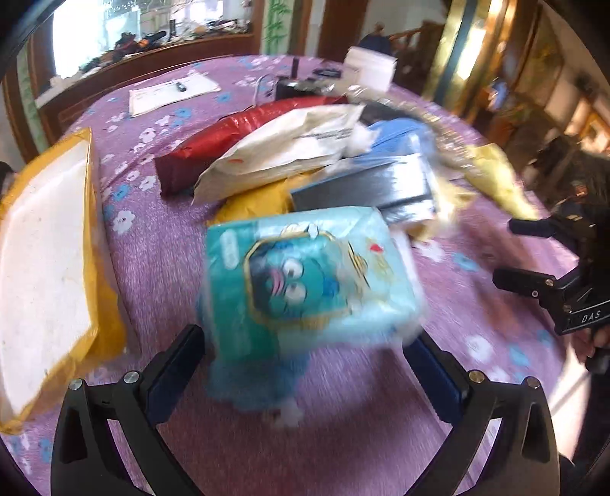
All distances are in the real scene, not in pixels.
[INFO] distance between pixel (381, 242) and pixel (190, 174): 11.9 cm
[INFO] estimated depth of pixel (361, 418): 9.3 cm
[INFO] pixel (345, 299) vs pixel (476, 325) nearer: pixel (345, 299)
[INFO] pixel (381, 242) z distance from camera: 8.7 cm
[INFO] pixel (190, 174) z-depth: 12.9 cm
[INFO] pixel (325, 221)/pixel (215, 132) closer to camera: pixel (325, 221)
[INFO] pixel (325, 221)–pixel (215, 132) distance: 8.6 cm
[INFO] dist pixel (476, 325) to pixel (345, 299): 12.2 cm
